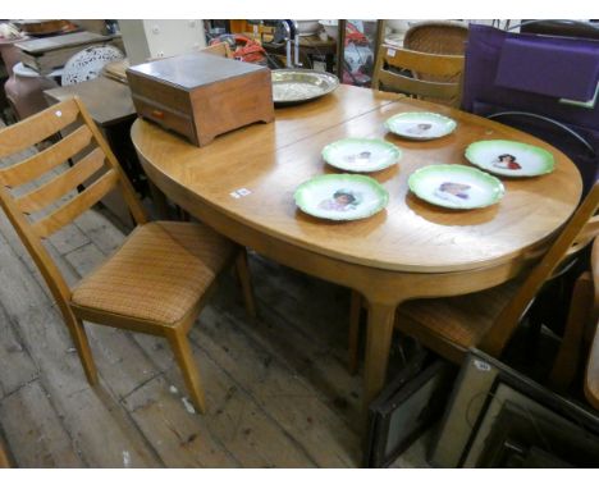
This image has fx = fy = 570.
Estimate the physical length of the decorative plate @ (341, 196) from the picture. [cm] Approximately 22 cm.
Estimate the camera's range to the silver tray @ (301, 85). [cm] Approximately 202 cm.
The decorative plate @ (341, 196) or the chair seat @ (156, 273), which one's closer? The decorative plate.
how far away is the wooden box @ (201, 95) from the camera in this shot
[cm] Approximately 153 cm.
